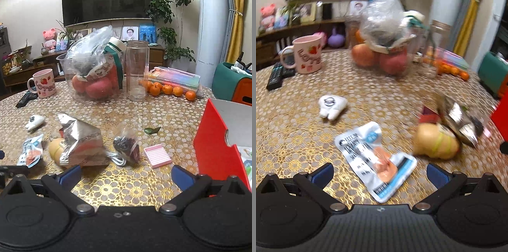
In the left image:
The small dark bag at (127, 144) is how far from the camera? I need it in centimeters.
22.8cm
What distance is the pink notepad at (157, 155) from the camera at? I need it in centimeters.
25.9cm
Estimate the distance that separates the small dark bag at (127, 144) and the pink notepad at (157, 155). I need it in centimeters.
6.9cm
